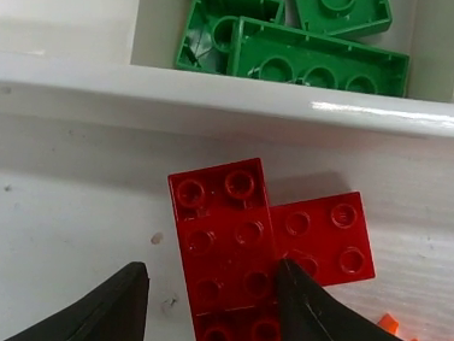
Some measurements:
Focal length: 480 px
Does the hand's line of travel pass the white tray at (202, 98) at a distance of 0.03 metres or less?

no

